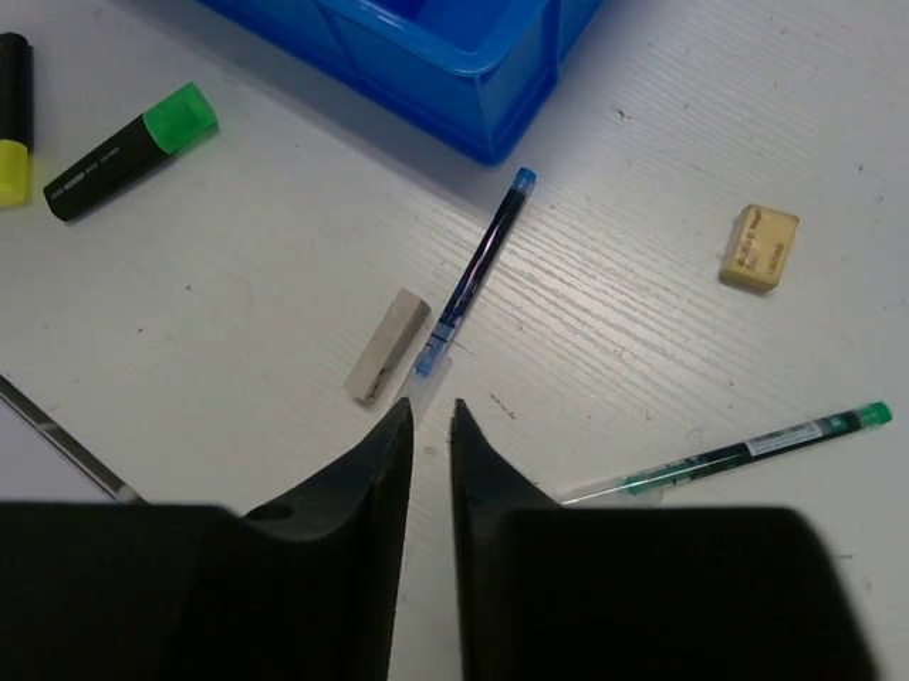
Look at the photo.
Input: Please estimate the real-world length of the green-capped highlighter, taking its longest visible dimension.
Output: About 10.6 centimetres.
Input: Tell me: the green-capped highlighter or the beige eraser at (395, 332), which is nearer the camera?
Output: The beige eraser.
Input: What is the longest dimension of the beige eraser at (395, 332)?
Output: About 5.4 centimetres.
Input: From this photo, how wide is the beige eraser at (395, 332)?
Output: About 1.7 centimetres.
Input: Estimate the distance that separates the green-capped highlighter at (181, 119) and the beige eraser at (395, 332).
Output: About 17.1 centimetres.
